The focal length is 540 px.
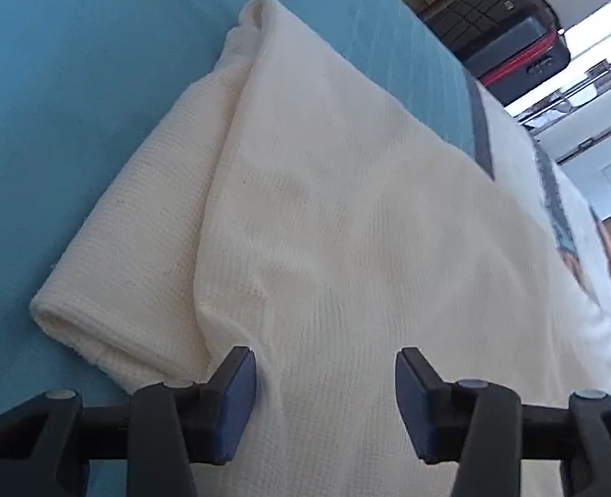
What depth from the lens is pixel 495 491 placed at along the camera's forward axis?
65 millimetres

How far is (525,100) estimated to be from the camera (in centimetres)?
144.4

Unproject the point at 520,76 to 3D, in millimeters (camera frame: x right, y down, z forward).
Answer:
(530, -424, 1221)

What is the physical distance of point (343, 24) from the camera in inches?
16.97

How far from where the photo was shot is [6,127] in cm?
17.9

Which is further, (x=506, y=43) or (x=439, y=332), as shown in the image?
(x=506, y=43)

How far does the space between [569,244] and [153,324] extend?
1.729 feet

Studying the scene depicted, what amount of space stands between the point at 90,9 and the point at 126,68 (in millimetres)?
41

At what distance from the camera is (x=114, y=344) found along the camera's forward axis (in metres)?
0.16

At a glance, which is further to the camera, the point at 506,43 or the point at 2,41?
the point at 506,43

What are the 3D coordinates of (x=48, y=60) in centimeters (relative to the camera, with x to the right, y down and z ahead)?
(-11.2, -8.0, 20.6)

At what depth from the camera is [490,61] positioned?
1204 mm

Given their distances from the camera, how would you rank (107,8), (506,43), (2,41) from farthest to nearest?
(506,43), (107,8), (2,41)

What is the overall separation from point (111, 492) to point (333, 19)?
39.2 centimetres

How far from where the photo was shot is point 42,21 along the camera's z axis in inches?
8.33

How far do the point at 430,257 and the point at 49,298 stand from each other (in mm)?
196

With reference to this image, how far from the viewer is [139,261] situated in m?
0.17

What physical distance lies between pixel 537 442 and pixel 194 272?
0.417ft

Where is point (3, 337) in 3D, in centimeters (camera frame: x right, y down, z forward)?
(-9.4, 2.8, 14.8)

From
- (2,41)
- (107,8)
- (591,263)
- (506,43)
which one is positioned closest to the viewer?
(2,41)

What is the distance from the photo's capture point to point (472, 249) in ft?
1.03

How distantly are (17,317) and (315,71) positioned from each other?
188mm

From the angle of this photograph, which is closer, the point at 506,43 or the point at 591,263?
the point at 591,263
